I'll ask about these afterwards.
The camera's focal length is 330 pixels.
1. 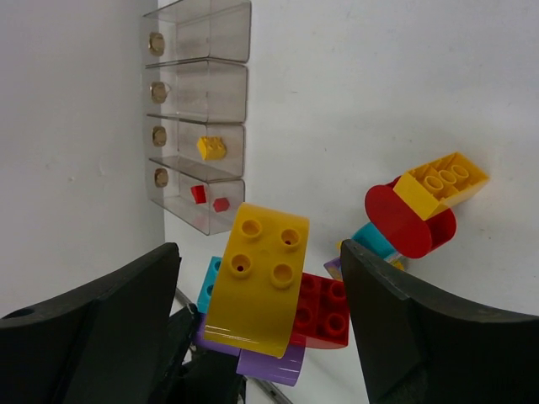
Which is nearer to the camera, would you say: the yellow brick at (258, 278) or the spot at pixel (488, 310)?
spot at pixel (488, 310)

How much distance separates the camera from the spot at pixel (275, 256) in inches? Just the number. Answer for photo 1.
5.2

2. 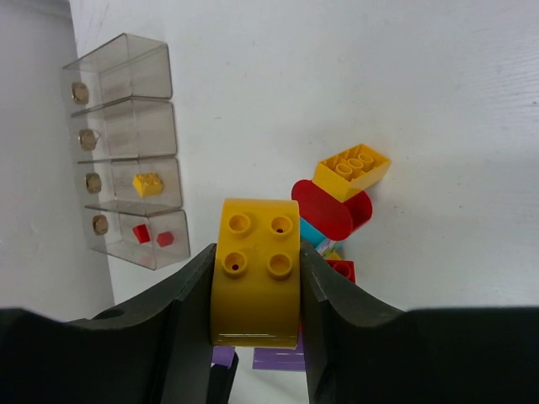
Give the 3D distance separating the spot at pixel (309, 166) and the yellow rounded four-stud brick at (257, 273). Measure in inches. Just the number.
9.0

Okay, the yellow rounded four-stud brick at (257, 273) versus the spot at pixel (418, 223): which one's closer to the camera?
yellow rounded four-stud brick at (257, 273)

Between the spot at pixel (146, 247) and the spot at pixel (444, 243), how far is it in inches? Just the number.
19.0

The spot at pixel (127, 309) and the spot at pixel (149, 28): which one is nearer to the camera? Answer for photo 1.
spot at pixel (127, 309)

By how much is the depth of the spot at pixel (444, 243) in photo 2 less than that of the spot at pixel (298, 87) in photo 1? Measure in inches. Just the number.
4.4

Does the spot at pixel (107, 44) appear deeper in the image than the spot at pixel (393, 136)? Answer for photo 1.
yep

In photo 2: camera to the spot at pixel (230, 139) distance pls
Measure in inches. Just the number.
15.9

